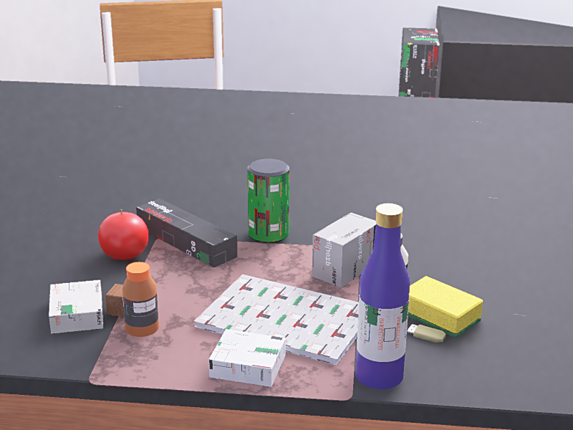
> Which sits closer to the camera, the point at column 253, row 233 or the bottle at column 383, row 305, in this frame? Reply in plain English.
Of the point at column 253, row 233 and the bottle at column 383, row 305, the camera is closer to the bottle at column 383, row 305.
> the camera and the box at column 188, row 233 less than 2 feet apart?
no
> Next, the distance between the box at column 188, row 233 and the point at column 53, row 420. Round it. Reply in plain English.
Between the box at column 188, row 233 and the point at column 53, row 420, the distance is 4 feet.
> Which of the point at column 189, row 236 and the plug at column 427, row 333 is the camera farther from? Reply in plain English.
Checking the point at column 189, row 236 against the plug at column 427, row 333, the farther from the camera turns out to be the point at column 189, row 236.
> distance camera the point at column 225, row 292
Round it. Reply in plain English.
The depth of the point at column 225, row 292 is 4 feet.
